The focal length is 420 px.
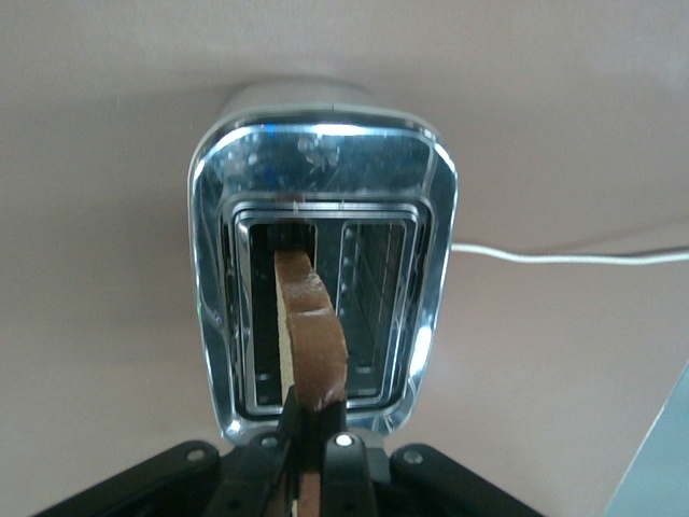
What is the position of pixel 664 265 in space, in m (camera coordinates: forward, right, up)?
(0.534, 0.411, -0.007)

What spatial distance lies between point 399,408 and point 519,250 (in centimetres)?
26.6

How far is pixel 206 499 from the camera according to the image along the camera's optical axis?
0.347ft

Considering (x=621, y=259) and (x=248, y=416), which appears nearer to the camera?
(x=248, y=416)

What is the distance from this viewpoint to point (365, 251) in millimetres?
270

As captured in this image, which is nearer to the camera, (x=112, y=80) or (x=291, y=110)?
(x=291, y=110)

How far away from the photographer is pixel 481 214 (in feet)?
1.493

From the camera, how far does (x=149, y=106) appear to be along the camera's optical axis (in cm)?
35.3

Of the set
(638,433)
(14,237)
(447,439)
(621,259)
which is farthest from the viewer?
(638,433)

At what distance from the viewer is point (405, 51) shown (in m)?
0.367

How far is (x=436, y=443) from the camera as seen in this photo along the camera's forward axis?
2.035 feet

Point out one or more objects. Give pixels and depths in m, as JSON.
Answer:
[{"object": "chrome-topped toaster", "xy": [431, 194], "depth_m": 0.234}, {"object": "bread", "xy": [313, 334], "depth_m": 0.148}]

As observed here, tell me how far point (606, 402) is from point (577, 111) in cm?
46.7

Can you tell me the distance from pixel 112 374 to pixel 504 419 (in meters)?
0.536

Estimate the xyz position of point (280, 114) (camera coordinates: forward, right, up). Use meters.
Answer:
(0.209, -0.034, 0.073)

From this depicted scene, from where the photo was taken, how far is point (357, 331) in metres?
0.304

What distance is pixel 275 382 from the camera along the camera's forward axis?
0.949ft

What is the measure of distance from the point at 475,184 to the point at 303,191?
0.895 ft
